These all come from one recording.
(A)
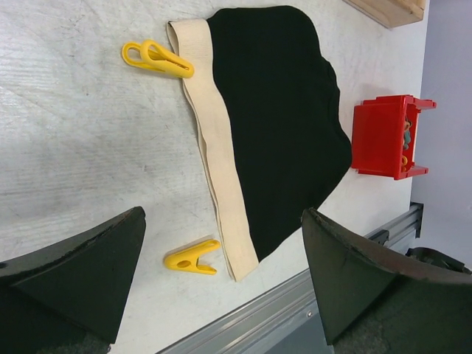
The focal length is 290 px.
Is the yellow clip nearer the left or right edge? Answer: Left.
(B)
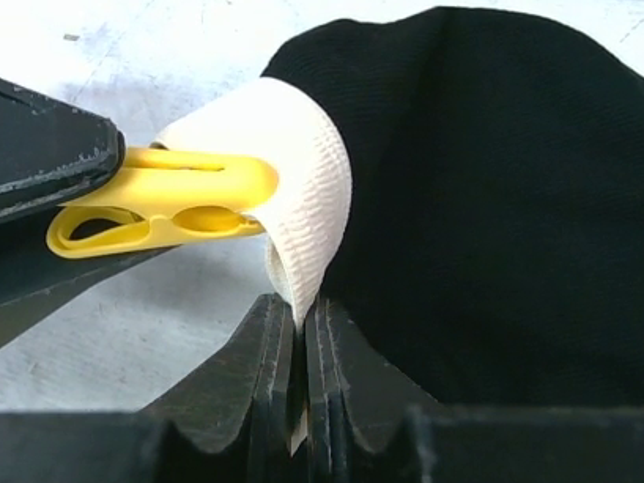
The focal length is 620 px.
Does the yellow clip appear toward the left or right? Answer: Left.
